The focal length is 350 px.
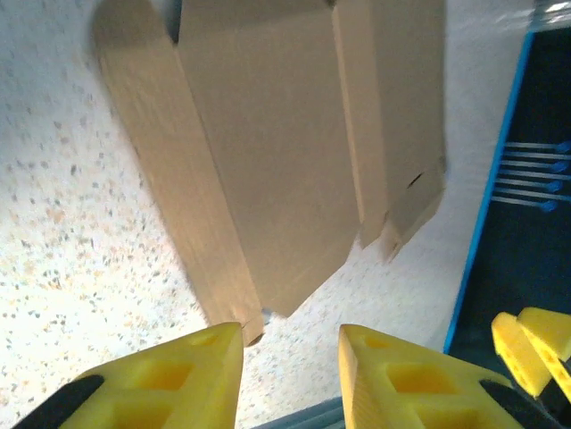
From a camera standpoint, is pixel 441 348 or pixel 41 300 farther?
pixel 441 348

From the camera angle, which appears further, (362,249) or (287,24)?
(362,249)

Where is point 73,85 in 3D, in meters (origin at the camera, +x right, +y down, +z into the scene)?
(-0.102, -0.062, 0.166)

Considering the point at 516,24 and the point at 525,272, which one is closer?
the point at 516,24

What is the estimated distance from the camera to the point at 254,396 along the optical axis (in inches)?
11.79

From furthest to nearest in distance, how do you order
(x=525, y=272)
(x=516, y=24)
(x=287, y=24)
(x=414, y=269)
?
(x=525, y=272) > (x=516, y=24) > (x=414, y=269) > (x=287, y=24)

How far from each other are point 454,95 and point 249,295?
15.44 inches

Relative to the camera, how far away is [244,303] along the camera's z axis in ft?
0.874

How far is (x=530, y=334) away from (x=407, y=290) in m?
0.235

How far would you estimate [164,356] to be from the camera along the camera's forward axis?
70 mm

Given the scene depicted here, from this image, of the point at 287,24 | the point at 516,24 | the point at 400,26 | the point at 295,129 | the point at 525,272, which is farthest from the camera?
the point at 525,272

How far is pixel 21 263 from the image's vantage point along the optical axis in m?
0.165

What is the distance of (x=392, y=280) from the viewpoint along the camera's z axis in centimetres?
43.9

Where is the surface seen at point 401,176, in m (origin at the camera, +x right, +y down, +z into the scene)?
(0.129, -0.042, 0.386)

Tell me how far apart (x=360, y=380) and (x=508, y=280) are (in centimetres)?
70.7

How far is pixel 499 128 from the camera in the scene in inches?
24.48

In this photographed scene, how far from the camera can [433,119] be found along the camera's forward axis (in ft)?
1.406

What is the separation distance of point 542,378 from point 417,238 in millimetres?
220

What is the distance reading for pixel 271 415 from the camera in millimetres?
321

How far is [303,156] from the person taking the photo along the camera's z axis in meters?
0.281

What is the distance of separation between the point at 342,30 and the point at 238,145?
0.443 feet

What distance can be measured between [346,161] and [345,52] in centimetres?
9.3

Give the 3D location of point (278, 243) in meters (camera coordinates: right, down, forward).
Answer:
(-0.005, 0.024, 0.282)
